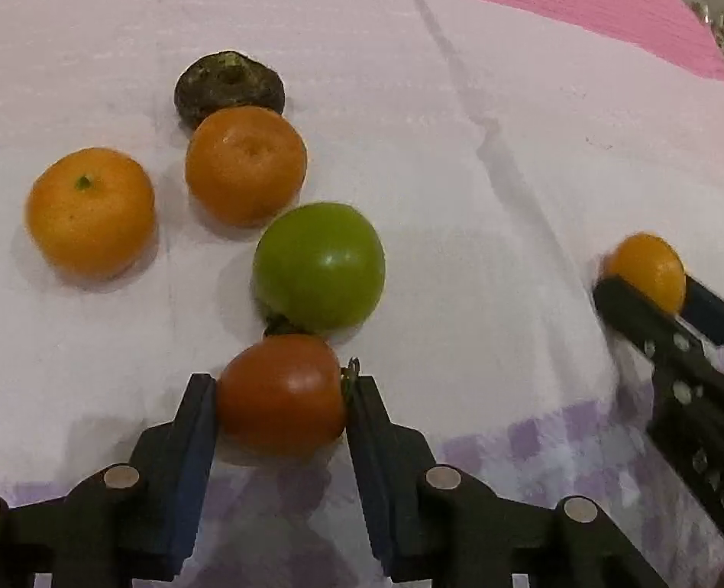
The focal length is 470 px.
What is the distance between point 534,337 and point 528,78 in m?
0.149

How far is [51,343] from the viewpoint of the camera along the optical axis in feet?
0.382

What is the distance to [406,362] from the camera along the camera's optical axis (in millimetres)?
148

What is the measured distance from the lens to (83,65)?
0.157 meters

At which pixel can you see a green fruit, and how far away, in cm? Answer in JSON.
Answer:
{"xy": [320, 264], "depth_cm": 11.8}

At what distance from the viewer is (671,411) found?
11.5 centimetres

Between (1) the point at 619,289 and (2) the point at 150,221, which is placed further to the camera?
(1) the point at 619,289

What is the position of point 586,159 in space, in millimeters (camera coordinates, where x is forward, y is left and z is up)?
(214, -117, 65)

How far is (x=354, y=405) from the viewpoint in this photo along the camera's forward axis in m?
0.108

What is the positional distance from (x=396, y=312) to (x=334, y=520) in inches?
2.67

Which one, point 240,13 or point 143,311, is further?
point 240,13

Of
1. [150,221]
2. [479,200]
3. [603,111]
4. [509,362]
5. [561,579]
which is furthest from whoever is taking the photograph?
[603,111]

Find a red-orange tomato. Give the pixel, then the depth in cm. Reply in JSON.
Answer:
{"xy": [281, 397], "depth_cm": 10.8}

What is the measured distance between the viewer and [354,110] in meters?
0.182

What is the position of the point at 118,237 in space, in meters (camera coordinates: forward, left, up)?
(0.114, 0.065, 0.015)

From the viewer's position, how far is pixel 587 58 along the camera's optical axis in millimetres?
266

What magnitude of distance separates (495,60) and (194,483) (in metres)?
0.239

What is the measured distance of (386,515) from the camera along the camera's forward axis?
7.7cm

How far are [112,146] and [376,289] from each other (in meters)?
0.108
